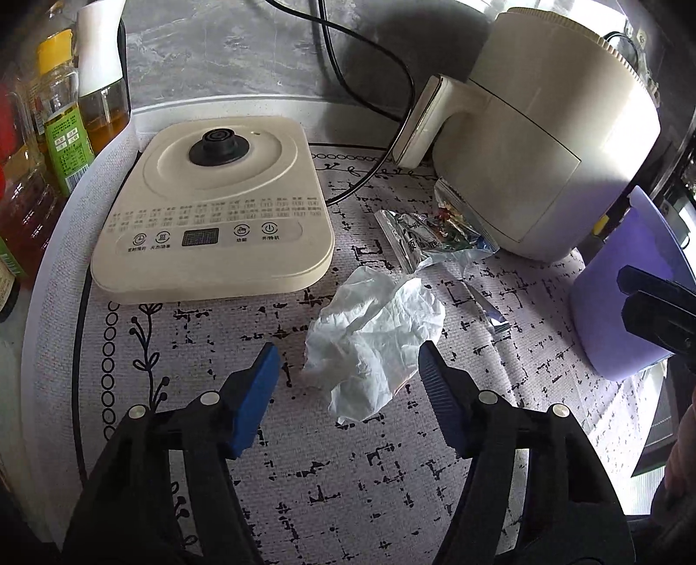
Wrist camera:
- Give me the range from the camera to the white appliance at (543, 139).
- Measured from the camera, the white appliance at (543, 139) is 152 millimeters away.
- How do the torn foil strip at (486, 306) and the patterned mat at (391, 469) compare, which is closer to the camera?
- Depth-wise, of the torn foil strip at (486, 306) and the patterned mat at (391, 469), the nearer is the patterned mat.
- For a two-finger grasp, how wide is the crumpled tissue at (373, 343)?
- Side to side, the width of the crumpled tissue at (373, 343) is about 66 millimeters.
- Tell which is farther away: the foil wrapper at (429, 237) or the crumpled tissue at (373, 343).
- Out of the foil wrapper at (429, 237) and the crumpled tissue at (373, 343), the one further from the camera is the foil wrapper.
